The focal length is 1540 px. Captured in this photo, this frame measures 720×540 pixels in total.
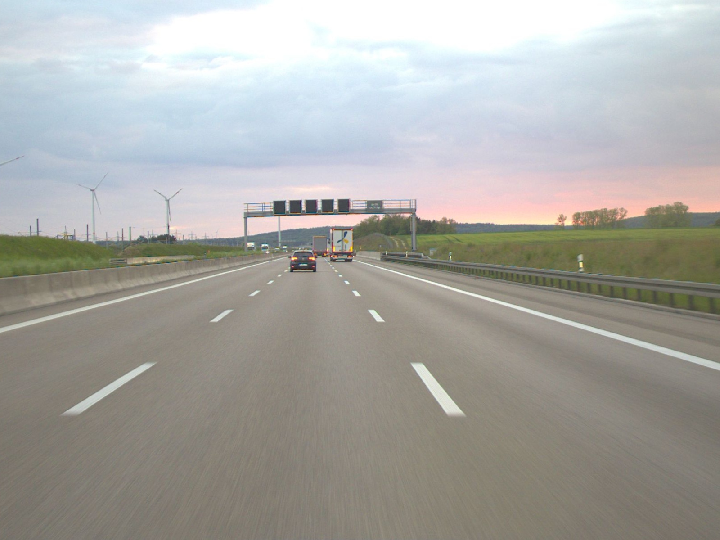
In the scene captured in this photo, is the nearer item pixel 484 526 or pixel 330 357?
pixel 484 526

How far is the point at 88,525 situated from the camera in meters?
8.44

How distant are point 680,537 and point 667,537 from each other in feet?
0.24

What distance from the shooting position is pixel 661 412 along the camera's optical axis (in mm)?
14183

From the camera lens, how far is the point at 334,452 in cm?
1128

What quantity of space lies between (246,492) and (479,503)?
144cm

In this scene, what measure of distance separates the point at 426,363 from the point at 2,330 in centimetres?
1002

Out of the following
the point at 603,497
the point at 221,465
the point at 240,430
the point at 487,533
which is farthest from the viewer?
the point at 240,430

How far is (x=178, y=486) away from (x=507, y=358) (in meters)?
11.3

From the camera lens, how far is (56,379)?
17415 mm

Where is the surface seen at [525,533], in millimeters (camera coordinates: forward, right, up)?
(8209, 879, -1389)

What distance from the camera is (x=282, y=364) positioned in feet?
63.8

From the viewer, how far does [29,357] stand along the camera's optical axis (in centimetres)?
2067

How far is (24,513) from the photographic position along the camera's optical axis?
28.6 ft

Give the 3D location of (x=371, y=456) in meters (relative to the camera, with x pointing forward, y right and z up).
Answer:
(11.11, 0.08, -1.33)

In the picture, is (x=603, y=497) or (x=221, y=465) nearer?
(x=603, y=497)

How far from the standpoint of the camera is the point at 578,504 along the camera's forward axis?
916cm

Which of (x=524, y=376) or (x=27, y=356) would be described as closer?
(x=524, y=376)

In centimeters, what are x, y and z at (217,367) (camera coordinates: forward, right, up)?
(1914, -177, -120)

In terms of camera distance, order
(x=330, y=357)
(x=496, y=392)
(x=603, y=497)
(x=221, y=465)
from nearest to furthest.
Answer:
1. (x=603, y=497)
2. (x=221, y=465)
3. (x=496, y=392)
4. (x=330, y=357)

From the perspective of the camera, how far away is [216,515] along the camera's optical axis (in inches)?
344

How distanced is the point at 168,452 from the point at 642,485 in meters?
3.54

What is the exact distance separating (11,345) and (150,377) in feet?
21.2
